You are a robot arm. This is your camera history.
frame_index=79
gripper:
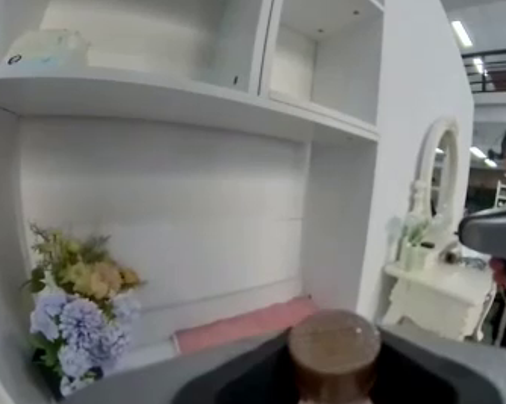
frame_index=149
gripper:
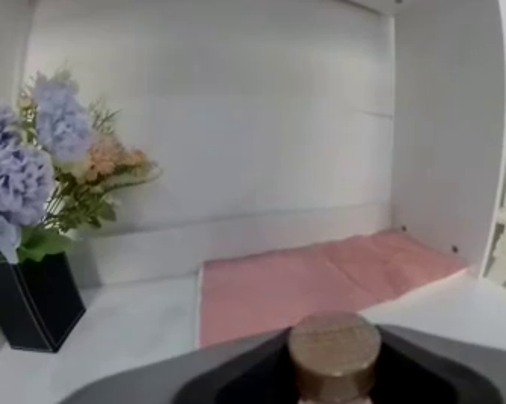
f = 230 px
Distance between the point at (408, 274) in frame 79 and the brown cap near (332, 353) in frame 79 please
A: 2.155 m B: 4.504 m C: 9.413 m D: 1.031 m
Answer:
D
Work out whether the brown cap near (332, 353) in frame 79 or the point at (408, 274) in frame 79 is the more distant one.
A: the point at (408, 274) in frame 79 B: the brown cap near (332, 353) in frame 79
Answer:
A
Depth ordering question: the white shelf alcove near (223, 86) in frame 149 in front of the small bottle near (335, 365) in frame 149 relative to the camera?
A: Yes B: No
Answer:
B
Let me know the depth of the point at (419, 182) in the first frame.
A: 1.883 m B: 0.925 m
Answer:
B
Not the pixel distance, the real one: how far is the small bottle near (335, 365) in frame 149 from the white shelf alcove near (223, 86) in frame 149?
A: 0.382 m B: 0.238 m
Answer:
A
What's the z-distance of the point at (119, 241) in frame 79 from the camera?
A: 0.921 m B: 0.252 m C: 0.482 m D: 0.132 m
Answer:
C
